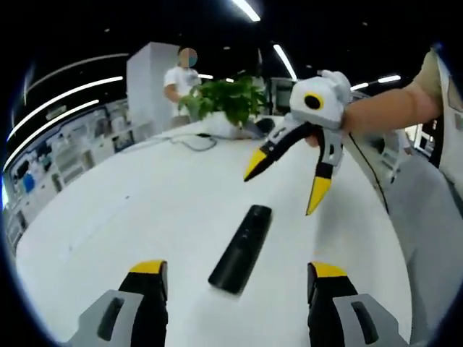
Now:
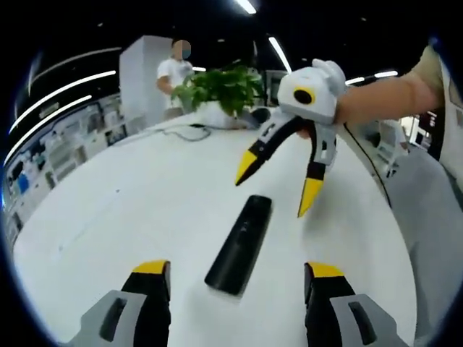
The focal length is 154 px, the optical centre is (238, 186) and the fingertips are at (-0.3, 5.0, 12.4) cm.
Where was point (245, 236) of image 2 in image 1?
[246, 241]
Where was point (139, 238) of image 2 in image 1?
[145, 243]
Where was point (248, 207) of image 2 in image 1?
[249, 215]
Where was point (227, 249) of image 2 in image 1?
[229, 253]
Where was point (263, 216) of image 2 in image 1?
[263, 225]
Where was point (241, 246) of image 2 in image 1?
[242, 251]
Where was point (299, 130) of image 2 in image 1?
[307, 136]
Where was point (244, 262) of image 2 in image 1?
[245, 264]
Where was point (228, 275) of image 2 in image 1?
[230, 275]
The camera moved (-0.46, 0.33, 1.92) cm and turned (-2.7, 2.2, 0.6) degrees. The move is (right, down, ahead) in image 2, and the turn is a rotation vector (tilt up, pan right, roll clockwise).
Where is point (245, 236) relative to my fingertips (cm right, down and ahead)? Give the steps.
Match in image 1: (246, 241)
Lens distortion: small
Without the rotation = (246, 241) rotated by (2.7, -2.2, -0.6) degrees = (241, 233)
Parallax in x = 241 - 245 = -4 px, too small to triangulate
Depth by eye ≈ 17.5 cm
Right of the camera ≈ 0.8 cm
Down from the camera ≈ 5.9 cm
From the fingertips = (right, down, depth) - fingertips = (0.8, 5.9, 17.5) - (-0.3, 5.0, 12.4) = (1.1, 0.9, 5.1) cm
Between the fingers? no
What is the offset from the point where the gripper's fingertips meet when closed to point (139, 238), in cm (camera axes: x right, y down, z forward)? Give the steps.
Match in image 1: (145, 243)
Lens distortion: too large to triangulate
Depth by eye ≈ 17.8 cm
Right of the camera ≈ -14.2 cm
Down from the camera ≈ 7.6 cm
From the fingertips = (right, down, depth) - fingertips = (-14.2, 7.6, 17.8) - (-0.3, 5.0, 12.4) = (-13.9, 2.6, 5.4) cm
Between the fingers? no
